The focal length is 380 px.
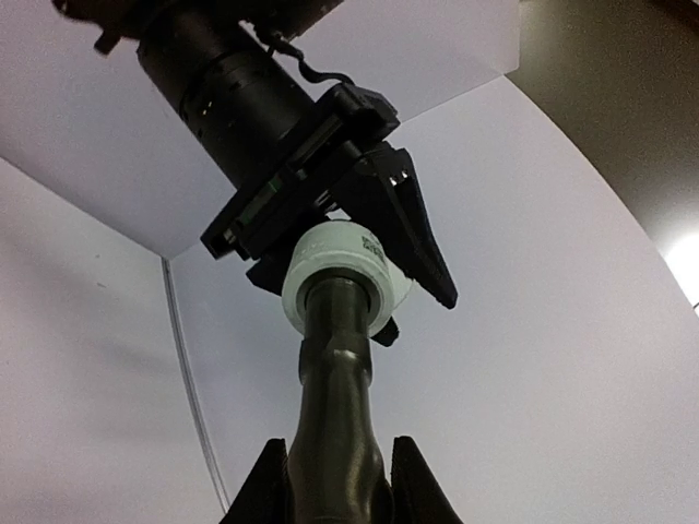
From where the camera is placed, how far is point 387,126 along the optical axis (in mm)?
150

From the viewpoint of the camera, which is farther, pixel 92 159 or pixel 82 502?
pixel 92 159

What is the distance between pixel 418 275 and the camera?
0.499ft

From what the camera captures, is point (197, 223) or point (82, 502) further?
point (197, 223)

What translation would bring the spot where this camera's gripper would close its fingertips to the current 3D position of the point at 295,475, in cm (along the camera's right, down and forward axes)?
(-1.2, -0.8, -2.6)

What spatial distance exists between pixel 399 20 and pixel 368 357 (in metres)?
0.657

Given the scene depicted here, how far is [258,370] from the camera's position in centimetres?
68.1

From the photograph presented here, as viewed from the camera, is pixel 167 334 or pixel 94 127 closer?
pixel 94 127

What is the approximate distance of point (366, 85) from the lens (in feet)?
2.205

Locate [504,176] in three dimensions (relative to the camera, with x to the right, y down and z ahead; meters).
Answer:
(0.315, -0.168, 0.672)

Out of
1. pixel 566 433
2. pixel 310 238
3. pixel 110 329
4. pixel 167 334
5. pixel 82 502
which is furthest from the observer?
pixel 167 334

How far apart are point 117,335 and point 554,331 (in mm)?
730

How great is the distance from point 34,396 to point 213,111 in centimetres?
44.4

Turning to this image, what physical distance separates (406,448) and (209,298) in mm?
758

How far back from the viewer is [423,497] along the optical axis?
63 millimetres

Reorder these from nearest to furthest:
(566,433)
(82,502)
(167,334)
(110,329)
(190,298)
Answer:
(82,502) → (566,433) → (110,329) → (167,334) → (190,298)

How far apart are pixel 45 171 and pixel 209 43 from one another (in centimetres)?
59.3

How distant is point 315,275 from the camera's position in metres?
0.123

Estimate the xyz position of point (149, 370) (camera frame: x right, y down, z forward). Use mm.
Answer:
(-340, 191, 590)

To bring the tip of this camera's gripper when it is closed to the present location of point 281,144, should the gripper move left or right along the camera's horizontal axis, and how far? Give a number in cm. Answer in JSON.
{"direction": "left", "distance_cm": 2.6}

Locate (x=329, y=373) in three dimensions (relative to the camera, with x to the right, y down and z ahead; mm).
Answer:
(-3, 27, 88)

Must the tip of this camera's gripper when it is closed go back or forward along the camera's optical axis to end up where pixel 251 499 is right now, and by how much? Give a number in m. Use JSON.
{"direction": "back", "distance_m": 0.034}

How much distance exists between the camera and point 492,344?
0.576m

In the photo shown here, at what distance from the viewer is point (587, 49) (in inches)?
29.96

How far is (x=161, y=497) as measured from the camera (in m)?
0.446

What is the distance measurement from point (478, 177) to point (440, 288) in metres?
0.606

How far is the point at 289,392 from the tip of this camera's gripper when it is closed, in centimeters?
59.1
